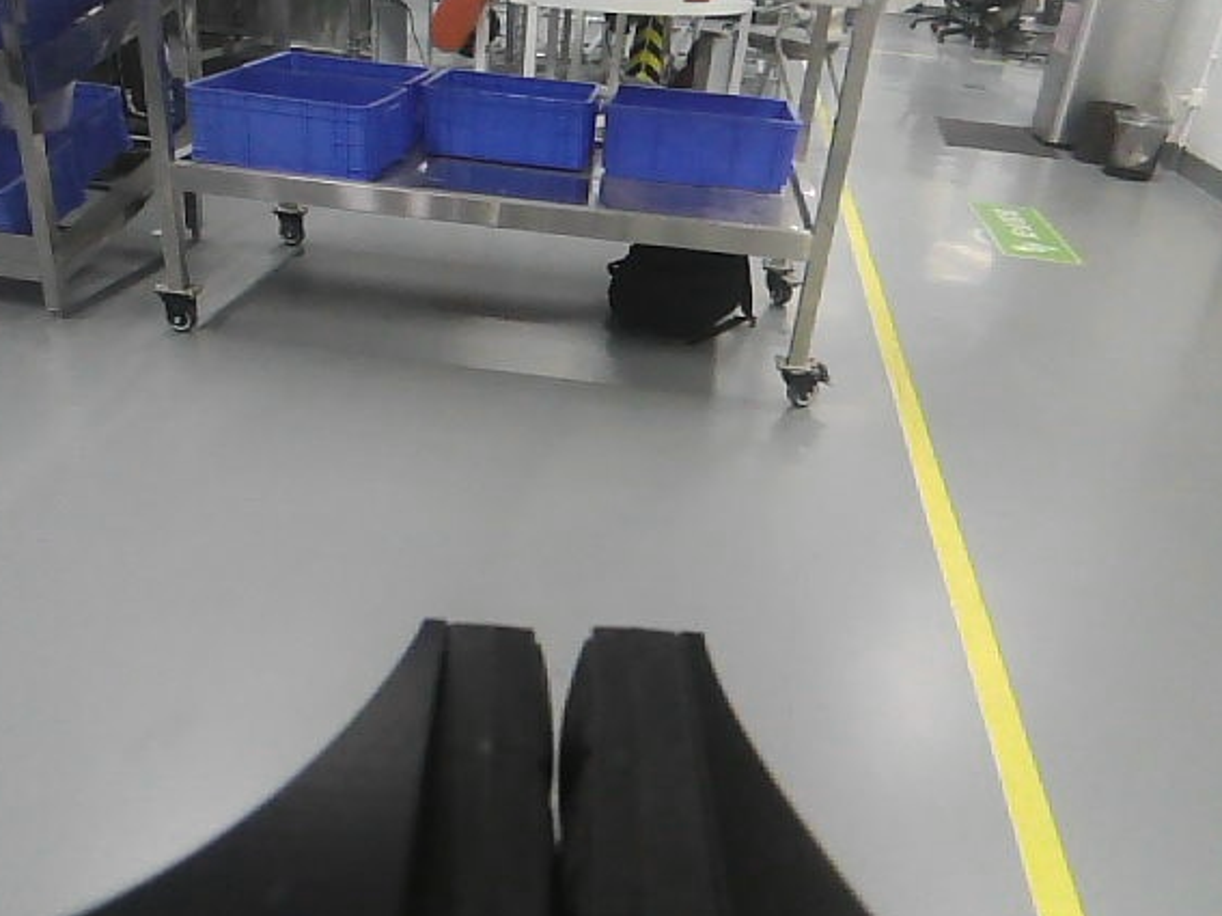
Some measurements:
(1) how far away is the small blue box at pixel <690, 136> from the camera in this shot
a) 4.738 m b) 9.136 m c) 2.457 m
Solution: c) 2.457 m
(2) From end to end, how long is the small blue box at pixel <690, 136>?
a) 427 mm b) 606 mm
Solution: a) 427 mm
